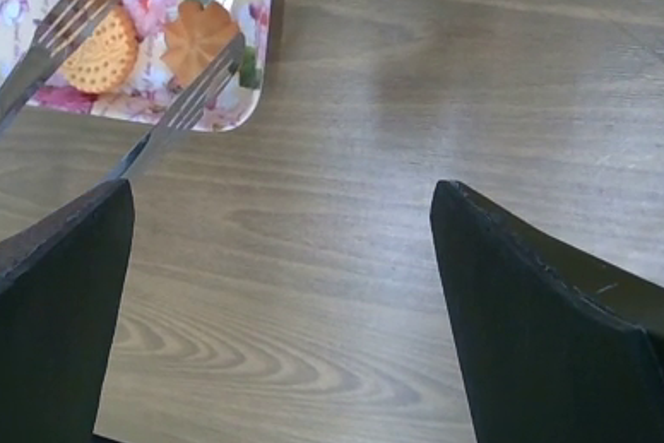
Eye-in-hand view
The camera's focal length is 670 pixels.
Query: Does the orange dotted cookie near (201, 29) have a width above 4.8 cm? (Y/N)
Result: N
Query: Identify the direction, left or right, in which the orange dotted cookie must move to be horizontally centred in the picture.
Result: right
